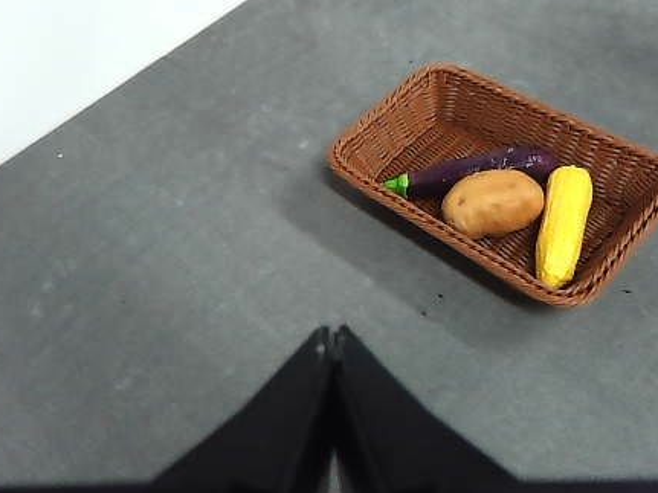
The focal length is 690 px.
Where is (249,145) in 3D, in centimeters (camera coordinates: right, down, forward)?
(-9.3, -11.8, 80.2)

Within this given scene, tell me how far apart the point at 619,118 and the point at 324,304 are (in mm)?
389

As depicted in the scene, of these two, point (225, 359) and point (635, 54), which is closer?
point (225, 359)

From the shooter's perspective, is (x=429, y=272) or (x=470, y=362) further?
(x=429, y=272)

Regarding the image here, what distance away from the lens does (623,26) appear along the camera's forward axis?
33.30 inches

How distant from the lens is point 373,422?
9.3 centimetres

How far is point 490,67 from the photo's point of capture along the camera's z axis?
831 millimetres

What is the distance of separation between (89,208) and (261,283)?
23.6 cm

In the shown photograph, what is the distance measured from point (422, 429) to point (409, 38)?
2.790ft

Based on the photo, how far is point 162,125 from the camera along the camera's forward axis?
33.18 inches

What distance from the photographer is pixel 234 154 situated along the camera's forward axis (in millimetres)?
797

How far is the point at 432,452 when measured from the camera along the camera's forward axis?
0.281ft

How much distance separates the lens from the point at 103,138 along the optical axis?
2.765 ft

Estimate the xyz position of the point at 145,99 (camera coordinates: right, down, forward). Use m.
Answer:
(-0.234, -0.187, 0.878)

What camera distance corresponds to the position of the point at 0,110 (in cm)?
79.7

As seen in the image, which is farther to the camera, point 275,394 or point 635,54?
point 635,54

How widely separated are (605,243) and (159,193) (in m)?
0.468
